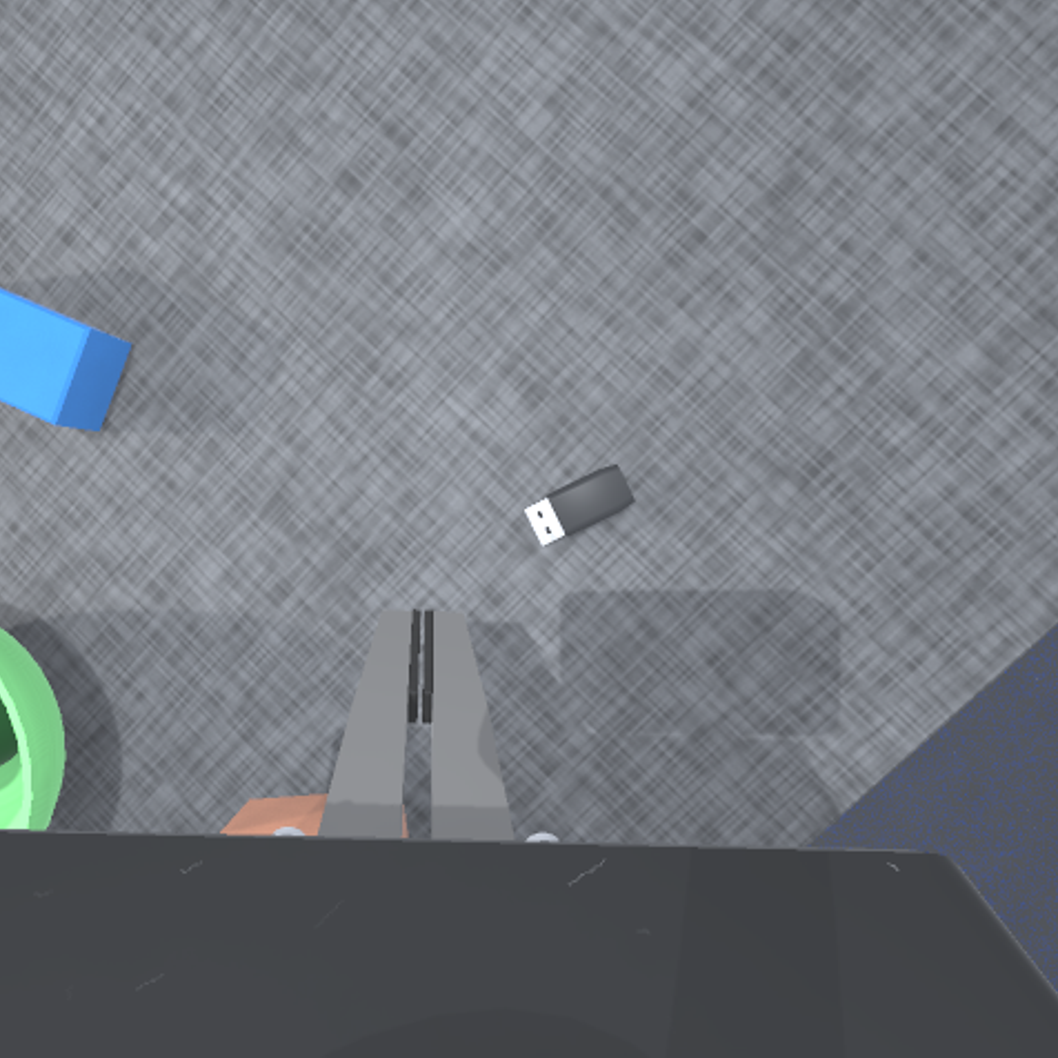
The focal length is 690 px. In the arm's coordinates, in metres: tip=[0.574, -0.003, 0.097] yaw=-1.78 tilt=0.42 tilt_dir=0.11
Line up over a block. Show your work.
Block: pixel (18, 350)
Going straight down, the gripper lands at: (456, 580)
Offset right in the picture ≈ -0.150 m
Offset up in the picture ≈ 0.076 m
Picture right, in the arm's axes = (cos(yaw), sin(yaw)) = (cos(-1.78), sin(-1.78)) = (-0.208, -0.978)
Picture up, in the arm's axes = (-sin(yaw), cos(yaw)) = (0.978, -0.208)
Move = offset right × picture right + offset up × picture up = -0.150 × (-0.208, -0.978) + 0.076 × (0.978, -0.208) = (0.106, 0.131) m
Goal = tip + move = (0.574, -0.003) + (0.106, 0.131) = (0.680, 0.128) m
Length of the move = √(0.106² + 0.131²) = 0.169 m
Already lined up (within 0.02 m)? 0.169 ≥ 0.02, so no
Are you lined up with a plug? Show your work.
Plug: pixel (581, 505)
Going straight down, the gripper lands at: (456, 580)
Offset right in the picture ≈ 0.042 m
Offset up in the picture ≈ 0.028 m
Picture right, in the arm's axes = (cos(yaw), sin(yaw)) = (cos(-1.78), sin(-1.78)) = (-0.208, -0.978)
Picture up, in the arm's axes = (-sin(yaw), cos(yaw)) = (0.978, -0.208)
Move = offset right × picture right + offset up × picture up = 0.042 × (-0.208, -0.978) + 0.028 × (0.978, -0.208) = (0.019, -0.047) m
Goal = tip + move = (0.574, -0.003) + (0.019, -0.047) = (0.593, -0.050) m
Length of the move = √(0.019² + (-0.047)²) = 0.051 m
Lined up (within 0.02 m)? 0.051 ≥ 0.02, so no
